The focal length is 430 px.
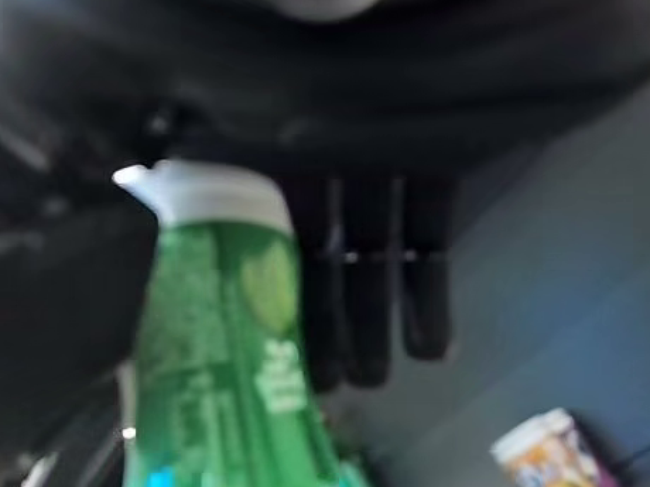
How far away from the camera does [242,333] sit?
0.076 meters

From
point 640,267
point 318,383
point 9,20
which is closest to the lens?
point 9,20

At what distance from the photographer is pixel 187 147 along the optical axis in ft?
0.224

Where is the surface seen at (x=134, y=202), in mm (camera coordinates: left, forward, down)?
(28, 66, -6)

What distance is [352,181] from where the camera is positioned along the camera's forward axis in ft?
0.273

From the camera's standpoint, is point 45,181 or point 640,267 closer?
point 45,181

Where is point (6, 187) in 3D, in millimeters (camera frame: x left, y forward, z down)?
(39, 56, -7)

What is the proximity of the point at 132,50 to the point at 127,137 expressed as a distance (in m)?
0.013

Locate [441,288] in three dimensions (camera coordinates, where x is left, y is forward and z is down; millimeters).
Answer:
(-30, 107, 12)

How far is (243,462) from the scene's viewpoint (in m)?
0.072

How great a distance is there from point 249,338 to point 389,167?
3.9cm

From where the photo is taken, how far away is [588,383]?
36.5cm

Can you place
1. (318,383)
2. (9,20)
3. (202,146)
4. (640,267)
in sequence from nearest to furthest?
(9,20) → (202,146) → (318,383) → (640,267)

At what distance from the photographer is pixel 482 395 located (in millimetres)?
440

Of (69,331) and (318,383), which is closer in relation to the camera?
(69,331)

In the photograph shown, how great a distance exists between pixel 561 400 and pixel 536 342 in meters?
0.058

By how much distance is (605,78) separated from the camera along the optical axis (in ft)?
0.194

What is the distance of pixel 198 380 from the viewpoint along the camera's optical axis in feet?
0.242

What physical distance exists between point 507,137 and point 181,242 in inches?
2.26

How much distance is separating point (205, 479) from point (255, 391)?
0.016 meters

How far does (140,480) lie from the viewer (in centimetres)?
7.4

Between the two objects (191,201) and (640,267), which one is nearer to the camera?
(191,201)

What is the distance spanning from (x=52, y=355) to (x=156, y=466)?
0.084 feet
